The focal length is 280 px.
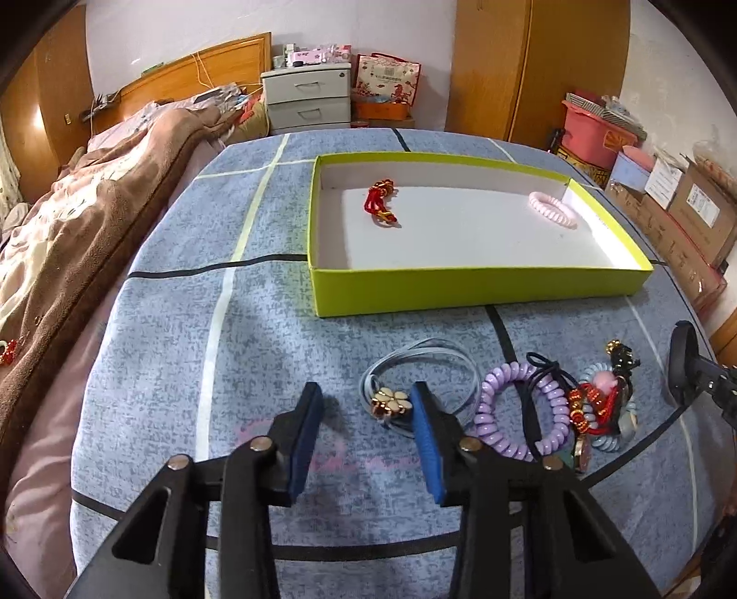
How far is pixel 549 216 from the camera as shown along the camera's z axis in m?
0.216

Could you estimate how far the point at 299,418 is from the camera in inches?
3.58

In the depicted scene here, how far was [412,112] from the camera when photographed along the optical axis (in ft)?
4.578

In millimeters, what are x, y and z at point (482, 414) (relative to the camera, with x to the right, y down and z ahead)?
(53, 43, 113)

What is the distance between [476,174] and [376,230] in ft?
0.422

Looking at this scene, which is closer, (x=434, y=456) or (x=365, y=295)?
(x=434, y=456)

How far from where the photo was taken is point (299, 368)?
0.131 m

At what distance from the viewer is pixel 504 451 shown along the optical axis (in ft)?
0.335

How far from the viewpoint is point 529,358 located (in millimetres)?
119

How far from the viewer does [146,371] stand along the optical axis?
12.2 centimetres

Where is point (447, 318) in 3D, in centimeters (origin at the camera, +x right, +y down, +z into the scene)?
(4.5, 0.1, 14.8)

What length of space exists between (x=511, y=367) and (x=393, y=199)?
16.2 cm

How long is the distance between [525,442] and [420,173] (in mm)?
224

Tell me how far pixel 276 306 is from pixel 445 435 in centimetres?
11.0

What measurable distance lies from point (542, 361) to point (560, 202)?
0.212m

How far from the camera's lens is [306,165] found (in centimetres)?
26.5

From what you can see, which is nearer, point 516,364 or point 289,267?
point 516,364

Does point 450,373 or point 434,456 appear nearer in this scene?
point 434,456

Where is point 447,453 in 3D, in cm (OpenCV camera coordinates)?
(2.4, 3.9, 7.3)

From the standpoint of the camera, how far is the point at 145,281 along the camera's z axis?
158 mm

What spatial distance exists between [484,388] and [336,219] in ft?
0.500

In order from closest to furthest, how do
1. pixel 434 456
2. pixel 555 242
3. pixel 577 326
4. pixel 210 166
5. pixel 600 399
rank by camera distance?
pixel 434 456
pixel 600 399
pixel 577 326
pixel 555 242
pixel 210 166

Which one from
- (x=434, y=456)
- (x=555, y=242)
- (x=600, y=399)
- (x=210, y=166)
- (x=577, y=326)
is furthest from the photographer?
(x=210, y=166)
